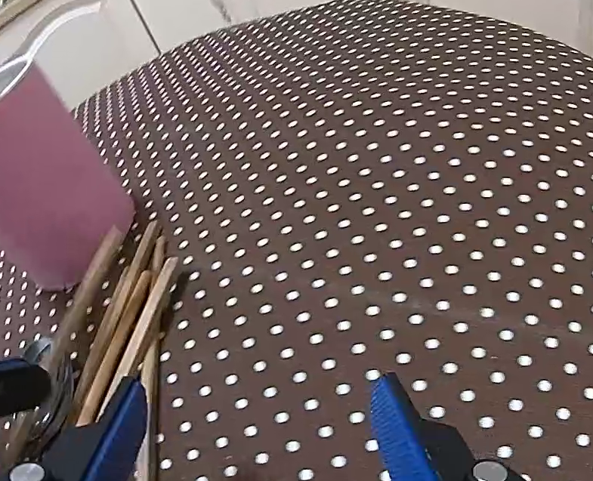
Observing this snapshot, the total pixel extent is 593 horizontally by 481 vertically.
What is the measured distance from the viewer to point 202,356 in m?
0.181

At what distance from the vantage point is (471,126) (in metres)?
0.225

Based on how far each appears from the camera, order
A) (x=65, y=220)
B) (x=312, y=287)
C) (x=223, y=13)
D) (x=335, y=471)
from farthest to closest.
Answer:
1. (x=223, y=13)
2. (x=65, y=220)
3. (x=312, y=287)
4. (x=335, y=471)

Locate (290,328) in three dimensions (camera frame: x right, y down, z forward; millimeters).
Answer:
(-2, 34, 179)

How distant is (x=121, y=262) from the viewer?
0.234 metres

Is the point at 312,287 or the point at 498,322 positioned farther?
the point at 312,287

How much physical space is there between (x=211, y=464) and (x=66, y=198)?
0.473 feet

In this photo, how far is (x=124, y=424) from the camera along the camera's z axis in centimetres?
9.2

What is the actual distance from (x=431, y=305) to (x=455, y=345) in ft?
0.063

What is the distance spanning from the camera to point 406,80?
26.7 centimetres

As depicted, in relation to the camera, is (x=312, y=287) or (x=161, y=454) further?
(x=312, y=287)

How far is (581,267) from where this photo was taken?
0.157m

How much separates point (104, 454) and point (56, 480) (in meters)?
0.012

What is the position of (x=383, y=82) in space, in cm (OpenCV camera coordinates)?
(5.4, -9.7, 27.3)

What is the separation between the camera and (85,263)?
0.231 metres

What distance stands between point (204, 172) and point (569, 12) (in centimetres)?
52.7

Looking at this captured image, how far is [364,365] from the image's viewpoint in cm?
16.0

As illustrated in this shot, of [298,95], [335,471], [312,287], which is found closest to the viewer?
[335,471]

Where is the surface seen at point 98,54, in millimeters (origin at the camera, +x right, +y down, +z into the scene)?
(-522, -510, 1107)

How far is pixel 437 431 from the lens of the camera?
0.090 metres

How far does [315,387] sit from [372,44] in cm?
24.6

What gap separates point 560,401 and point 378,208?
4.48 inches

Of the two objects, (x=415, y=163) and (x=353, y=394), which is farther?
(x=415, y=163)
